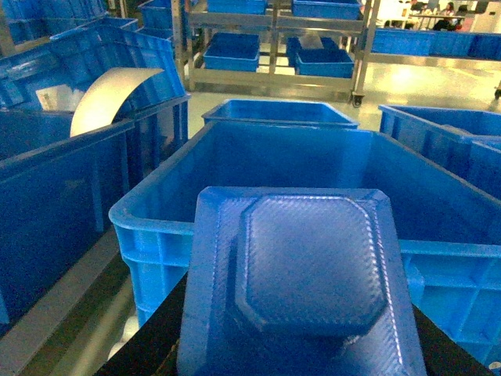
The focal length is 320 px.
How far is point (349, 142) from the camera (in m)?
0.594
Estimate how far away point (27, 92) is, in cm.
61.9
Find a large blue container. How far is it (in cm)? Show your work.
Position in the image: (296, 287)
Endpoints: (188, 281), (405, 281)
Size in the image = 405 - 188 = 217 px
Real size ≈ 4.4 cm
Distance from the camera = focal length × real size / size in the image = 320 × 4.4 / 217 = 6.5 cm
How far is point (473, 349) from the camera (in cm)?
23.9
